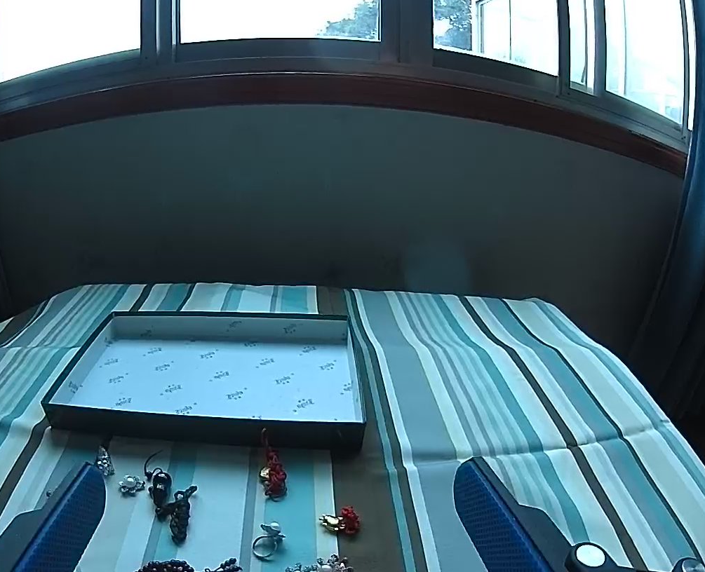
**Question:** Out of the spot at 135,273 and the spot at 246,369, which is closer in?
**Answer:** The spot at 246,369

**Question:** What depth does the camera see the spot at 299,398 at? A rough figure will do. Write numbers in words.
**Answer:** Four hundred fifty-two millimetres

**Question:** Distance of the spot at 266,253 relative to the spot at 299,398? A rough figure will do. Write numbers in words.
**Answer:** Five hundred eighty-two millimetres

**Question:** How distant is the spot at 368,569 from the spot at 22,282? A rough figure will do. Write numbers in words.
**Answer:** One thousand one hundred thirty-three millimetres

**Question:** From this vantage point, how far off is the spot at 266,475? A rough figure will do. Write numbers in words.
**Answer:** Three hundred forty-one millimetres

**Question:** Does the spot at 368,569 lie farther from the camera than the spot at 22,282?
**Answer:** Nope

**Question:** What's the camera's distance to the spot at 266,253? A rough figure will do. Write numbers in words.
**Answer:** Nine hundred eighty millimetres

